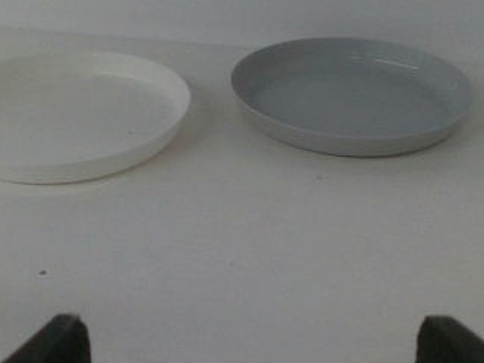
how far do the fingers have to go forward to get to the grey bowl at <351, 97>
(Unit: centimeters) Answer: Moving straight along its axis, the tool tip reaches the level of the grey bowl at <351, 97> after 43.1 cm.
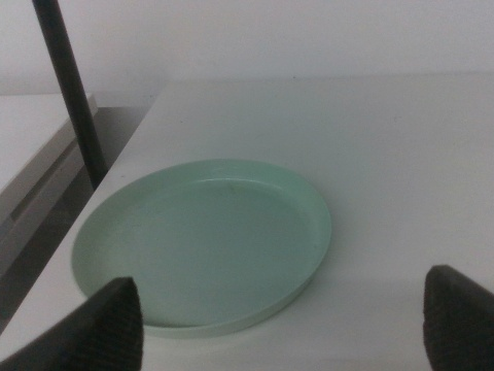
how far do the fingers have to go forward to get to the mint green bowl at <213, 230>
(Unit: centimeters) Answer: Moving straight along its axis, the tool tip reaches the level of the mint green bowl at <213, 230> after 23.0 cm.
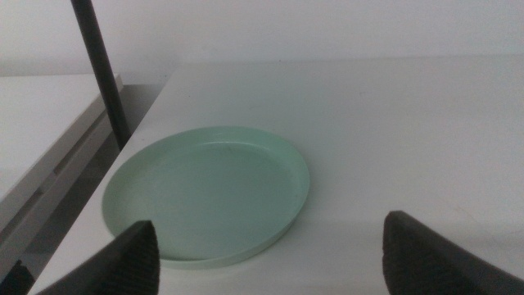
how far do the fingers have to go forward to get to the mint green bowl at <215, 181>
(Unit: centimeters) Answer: Moving straight along its axis, the tool tip reaches the level of the mint green bowl at <215, 181> after 23.1 cm.
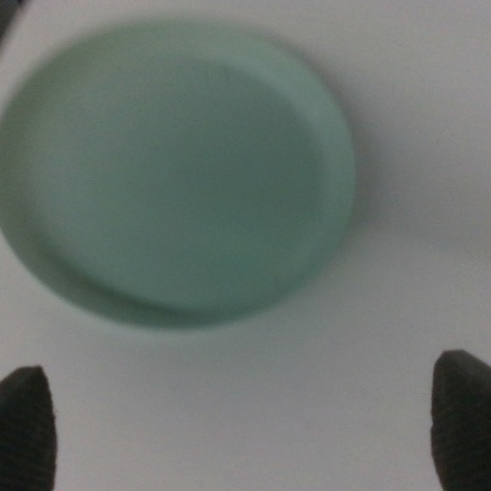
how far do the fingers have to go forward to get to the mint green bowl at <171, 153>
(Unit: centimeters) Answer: Moving straight along its axis, the tool tip reaches the level of the mint green bowl at <171, 153> after 23.7 cm.
